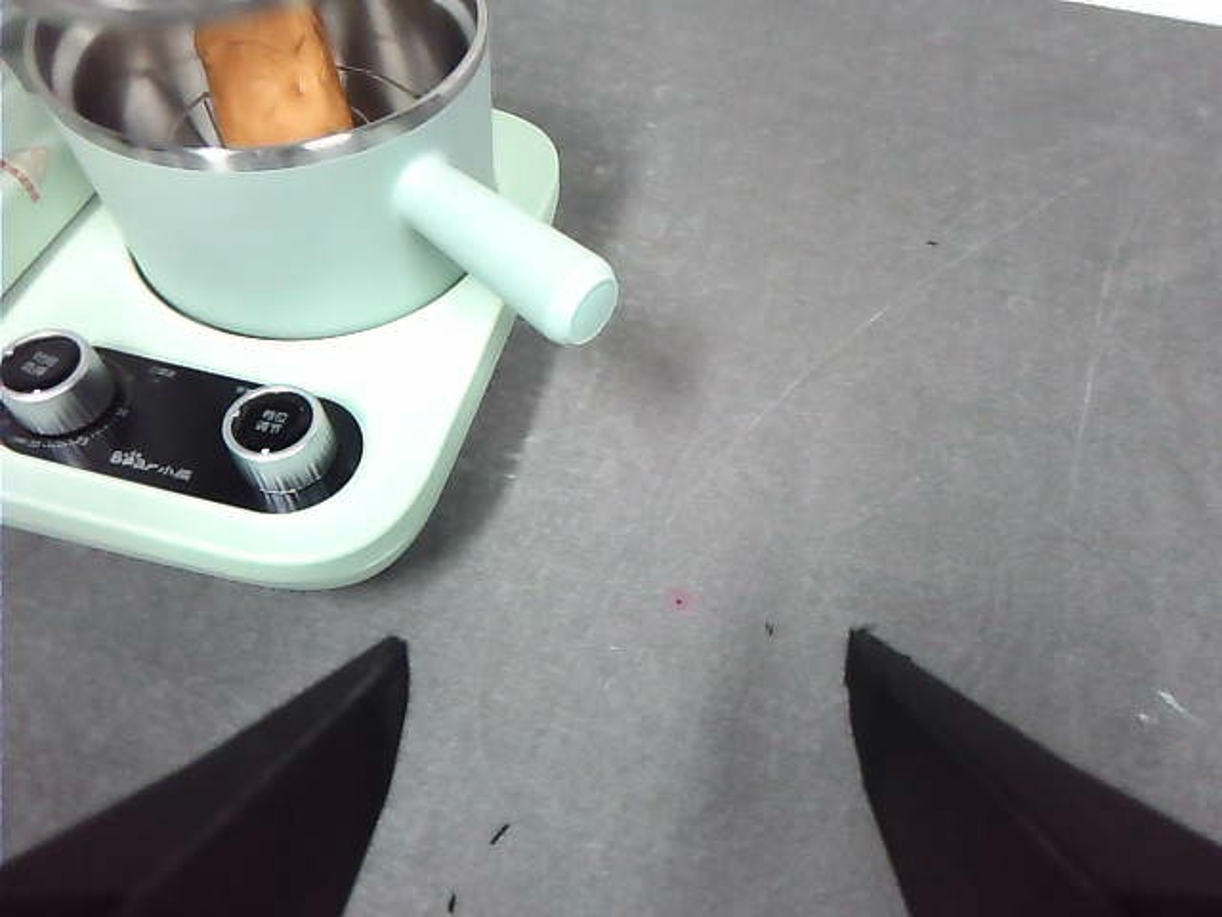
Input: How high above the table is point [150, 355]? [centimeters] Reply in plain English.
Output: Measured up from the table, point [150, 355] is at 5.5 cm.
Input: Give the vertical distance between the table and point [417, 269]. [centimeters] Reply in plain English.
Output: Measured up from the table, point [417, 269] is at 7.9 cm.
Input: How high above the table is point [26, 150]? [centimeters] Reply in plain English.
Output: Measured up from the table, point [26, 150] is at 8.8 cm.
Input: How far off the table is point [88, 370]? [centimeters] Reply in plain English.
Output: Relative to the table, the height of point [88, 370] is 7.4 cm.
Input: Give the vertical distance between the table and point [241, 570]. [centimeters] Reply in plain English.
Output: Point [241, 570] is 4.8 cm above the table.
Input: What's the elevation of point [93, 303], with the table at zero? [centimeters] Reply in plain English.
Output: Point [93, 303] is 5.6 cm above the table.
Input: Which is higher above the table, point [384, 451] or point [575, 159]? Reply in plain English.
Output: The one that's higher is point [384, 451].
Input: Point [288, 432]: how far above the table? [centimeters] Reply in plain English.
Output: Relative to the table, the height of point [288, 432] is 7.4 cm.
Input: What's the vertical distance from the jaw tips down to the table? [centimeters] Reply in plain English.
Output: The tool tip's height over the table is 20.1 cm.
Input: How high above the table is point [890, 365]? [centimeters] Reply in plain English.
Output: Relative to the table, the height of point [890, 365] is 0.0 cm.
